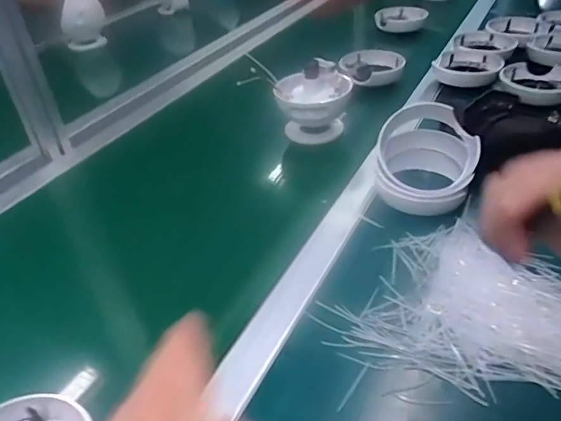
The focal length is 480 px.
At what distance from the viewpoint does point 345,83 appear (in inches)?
29.74

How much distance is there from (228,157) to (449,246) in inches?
17.45

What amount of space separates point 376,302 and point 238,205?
1.549 feet

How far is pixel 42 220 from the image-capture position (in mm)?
802

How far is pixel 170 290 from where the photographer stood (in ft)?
3.068

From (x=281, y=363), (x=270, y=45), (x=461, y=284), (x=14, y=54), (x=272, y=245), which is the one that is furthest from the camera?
(x=270, y=45)

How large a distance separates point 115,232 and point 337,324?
0.540 m

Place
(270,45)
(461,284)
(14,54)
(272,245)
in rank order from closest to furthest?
(461,284), (14,54), (272,245), (270,45)

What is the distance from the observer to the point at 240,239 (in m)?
0.944

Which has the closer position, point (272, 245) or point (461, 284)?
point (461, 284)

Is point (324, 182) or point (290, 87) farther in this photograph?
point (324, 182)

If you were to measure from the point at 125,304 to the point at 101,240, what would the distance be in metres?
0.134

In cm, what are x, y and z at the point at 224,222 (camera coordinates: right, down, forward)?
(-10.8, 2.2, 92.0)

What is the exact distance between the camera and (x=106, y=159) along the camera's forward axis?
803 millimetres

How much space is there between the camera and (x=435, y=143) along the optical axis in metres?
0.641

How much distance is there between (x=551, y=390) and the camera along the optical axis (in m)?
0.391

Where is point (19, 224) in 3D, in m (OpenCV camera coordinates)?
(-0.425, 0.023, 0.783)

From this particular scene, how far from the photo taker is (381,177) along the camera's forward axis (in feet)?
1.964

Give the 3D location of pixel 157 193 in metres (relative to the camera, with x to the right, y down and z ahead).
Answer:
(-0.221, -0.030, 0.864)

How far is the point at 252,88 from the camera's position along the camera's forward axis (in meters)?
0.740

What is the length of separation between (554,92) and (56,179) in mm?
802

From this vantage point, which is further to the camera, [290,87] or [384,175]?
[290,87]

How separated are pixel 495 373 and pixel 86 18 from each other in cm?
114.8
